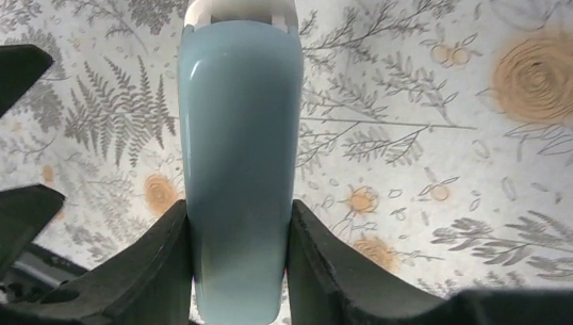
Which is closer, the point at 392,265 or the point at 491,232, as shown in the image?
the point at 491,232

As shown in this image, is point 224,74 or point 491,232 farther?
point 491,232

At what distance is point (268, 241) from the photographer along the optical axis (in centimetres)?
12.4

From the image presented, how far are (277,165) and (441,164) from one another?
0.585 ft

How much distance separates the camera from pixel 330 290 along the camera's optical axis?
0.08 meters

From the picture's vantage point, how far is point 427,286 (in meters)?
0.29

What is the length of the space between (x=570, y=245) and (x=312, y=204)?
0.14 meters

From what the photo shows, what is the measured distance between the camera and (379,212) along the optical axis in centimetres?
29.2

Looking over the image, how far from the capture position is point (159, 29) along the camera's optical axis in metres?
0.34

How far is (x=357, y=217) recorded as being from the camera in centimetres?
30.1

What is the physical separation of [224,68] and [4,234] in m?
0.10

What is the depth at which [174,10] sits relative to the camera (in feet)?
1.09

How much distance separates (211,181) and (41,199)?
6.8cm

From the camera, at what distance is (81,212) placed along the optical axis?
1.525 ft

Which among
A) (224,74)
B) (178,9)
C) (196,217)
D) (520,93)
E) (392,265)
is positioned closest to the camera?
(224,74)

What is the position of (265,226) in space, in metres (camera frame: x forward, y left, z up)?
(0.121, 0.006, -0.017)

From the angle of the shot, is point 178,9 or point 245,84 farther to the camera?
point 178,9

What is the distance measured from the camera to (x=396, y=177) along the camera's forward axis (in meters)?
0.28

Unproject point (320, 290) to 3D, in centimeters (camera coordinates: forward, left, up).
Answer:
(8.6, -0.6, -2.3)

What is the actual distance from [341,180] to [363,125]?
0.04 meters

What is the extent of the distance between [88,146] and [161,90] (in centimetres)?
12.2

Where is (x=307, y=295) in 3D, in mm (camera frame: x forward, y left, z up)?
(102, -4, -29)

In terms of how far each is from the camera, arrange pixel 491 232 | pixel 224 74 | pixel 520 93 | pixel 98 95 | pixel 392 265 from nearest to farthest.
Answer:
pixel 224 74 → pixel 520 93 → pixel 491 232 → pixel 392 265 → pixel 98 95
